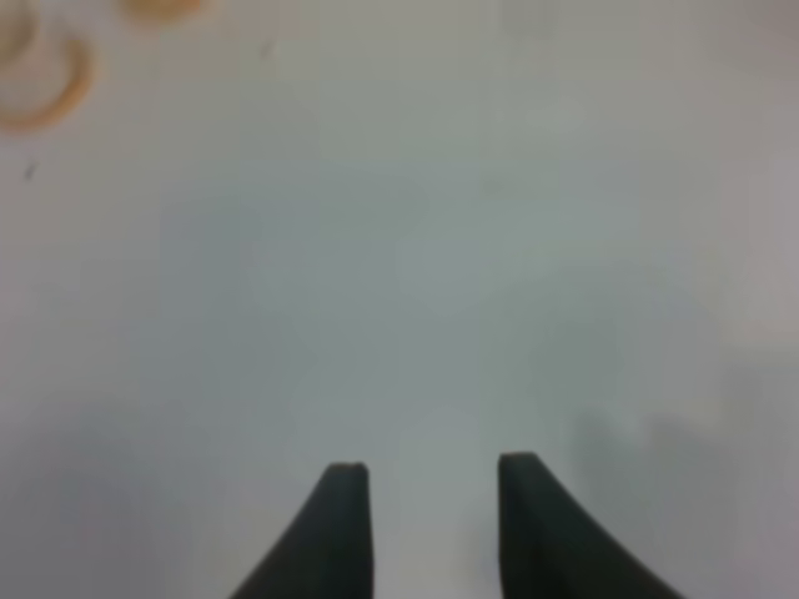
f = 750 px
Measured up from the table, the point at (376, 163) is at 0mm.
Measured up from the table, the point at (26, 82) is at 16mm.
